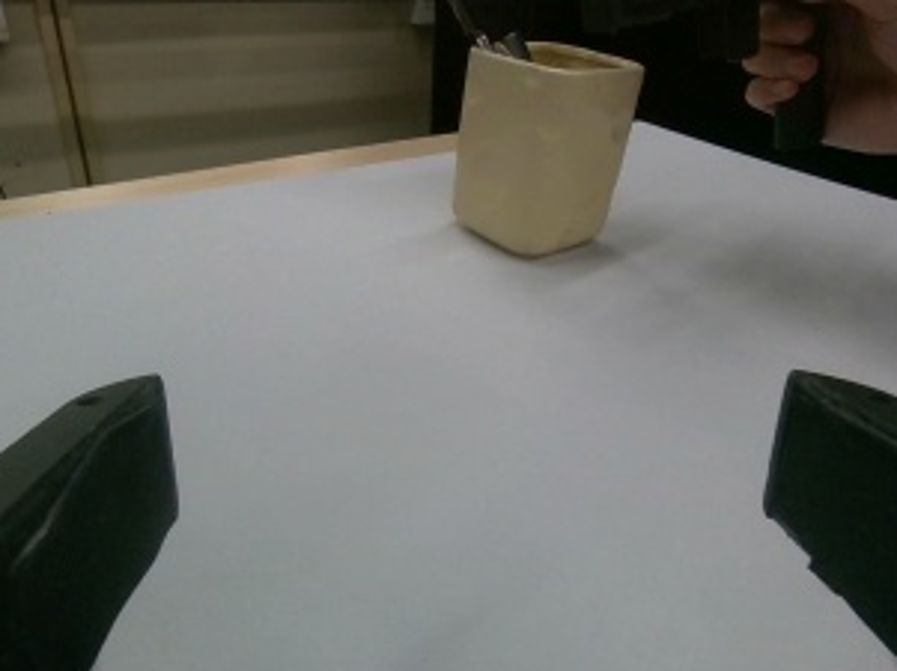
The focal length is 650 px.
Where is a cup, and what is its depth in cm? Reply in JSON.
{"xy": [546, 141], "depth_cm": 35.0}
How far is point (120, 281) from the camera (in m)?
0.336
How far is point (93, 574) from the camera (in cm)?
6.8
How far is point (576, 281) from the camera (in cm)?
37.6
